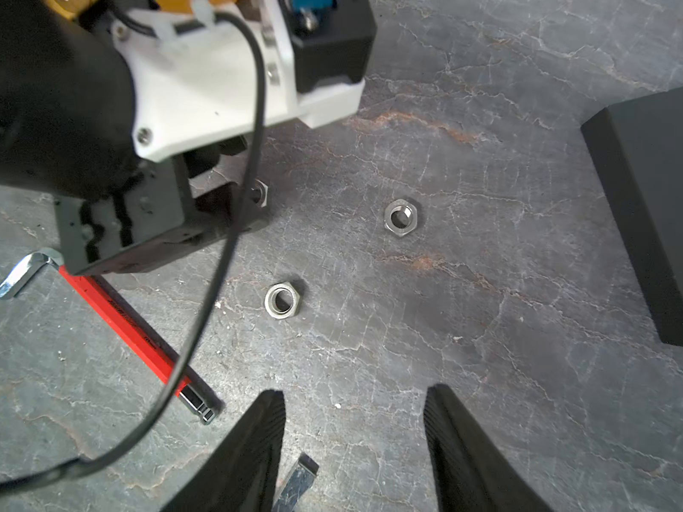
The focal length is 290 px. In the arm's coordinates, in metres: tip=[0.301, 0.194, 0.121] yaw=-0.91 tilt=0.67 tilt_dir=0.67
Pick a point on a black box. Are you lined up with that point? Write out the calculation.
Black box: pixel (681, 144)
Going straight down, the gripper lands at: (358, 360)
Error right in the image: about 0.224 m
Error up in the image: about 0.138 m
Image right, in the arm's axes = (cos(yaw), sin(yaw)) = (cos(-0.91), sin(-0.91)) = (0.614, -0.790)
Image up, in the arm's axes = (-sin(yaw), cos(yaw)) = (0.790, 0.614)
Move = error right * image right + error up * image up = 0.224 * (0.614, -0.790) + 0.138 * (0.790, 0.614) = (0.247, -0.092) m
New position = tip + move = (0.301, 0.194) + (0.247, -0.092) = (0.548, 0.102) m
Distance to move = sqrt(0.247^2 + (-0.092)^2) = 0.264 m
Lined up (within 0.02 m)? 0.264 >= 0.02, so no
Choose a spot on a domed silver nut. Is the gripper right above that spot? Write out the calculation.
Domed silver nut: pixel (282, 299)
Going straight down, the gripper lands at: (358, 360)
Error right in the image: about -0.056 m
Error up in the image: about 0.039 m
Image right, in the arm's axes = (cos(yaw), sin(yaw)) = (cos(-0.91), sin(-0.91)) = (0.614, -0.790)
Image up, in the arm's axes = (-sin(yaw), cos(yaw)) = (0.790, 0.614)
Move = error right * image right + error up * image up = -0.056 * (0.614, -0.790) + 0.039 * (0.790, 0.614) = (-0.004, 0.068) m
New position = tip + move = (0.301, 0.194) + (-0.004, 0.068) = (0.297, 0.262) m
Distance to move = sqrt((-0.004)^2 + 0.068^2) = 0.068 m
Lined up (within 0.02 m)? 0.068 >= 0.02, so no
